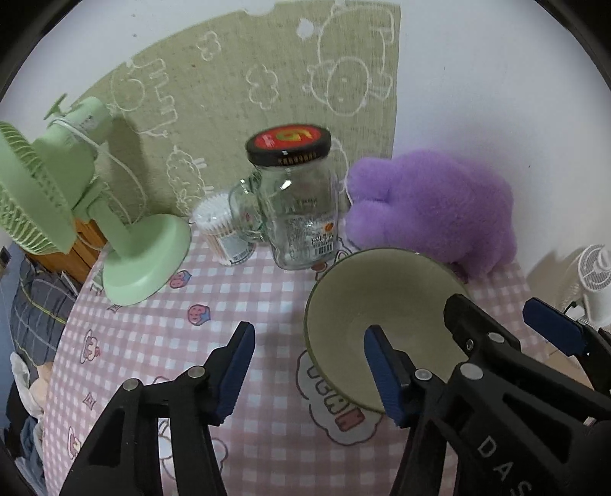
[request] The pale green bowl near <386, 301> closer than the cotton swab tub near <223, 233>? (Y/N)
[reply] Y
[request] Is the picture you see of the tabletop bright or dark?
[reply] Bright
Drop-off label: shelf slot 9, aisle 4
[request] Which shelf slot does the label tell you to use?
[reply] The label says to use shelf slot 9.
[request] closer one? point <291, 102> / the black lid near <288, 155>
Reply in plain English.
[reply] That's the black lid near <288, 155>.
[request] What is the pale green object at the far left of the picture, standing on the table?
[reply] A small electric fan
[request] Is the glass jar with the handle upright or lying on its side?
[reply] Upright
